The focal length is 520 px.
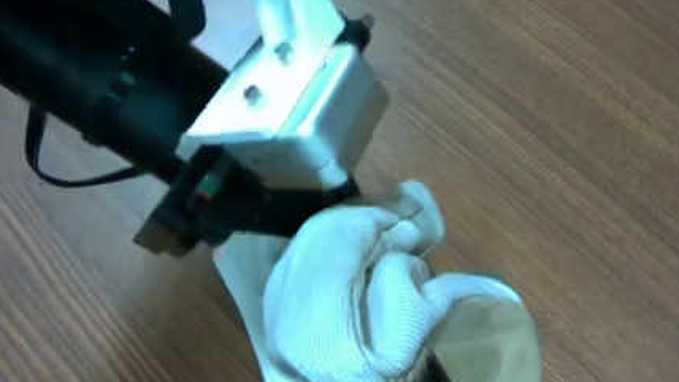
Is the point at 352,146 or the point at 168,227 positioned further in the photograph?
the point at 168,227

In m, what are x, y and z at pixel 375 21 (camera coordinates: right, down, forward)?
(0.028, -0.131, 0.391)

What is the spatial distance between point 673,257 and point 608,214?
4.9 centimetres

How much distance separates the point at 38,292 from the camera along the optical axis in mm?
354

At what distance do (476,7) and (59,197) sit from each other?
1.090 ft

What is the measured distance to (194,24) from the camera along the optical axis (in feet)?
0.677

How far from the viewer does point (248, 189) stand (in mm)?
196

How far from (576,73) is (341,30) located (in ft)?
0.893

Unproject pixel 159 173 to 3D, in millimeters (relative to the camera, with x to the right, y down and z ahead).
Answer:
(-70, -7, 210)

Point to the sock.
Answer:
(368, 297)

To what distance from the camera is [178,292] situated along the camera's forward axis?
34.6 cm

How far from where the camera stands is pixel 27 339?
0.346 m

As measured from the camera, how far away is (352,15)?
0.394m

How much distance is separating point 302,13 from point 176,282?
241 mm

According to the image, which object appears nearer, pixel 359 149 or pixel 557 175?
pixel 359 149

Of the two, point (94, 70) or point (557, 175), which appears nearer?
point (94, 70)

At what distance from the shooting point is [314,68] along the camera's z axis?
152mm

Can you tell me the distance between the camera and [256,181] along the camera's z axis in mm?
193
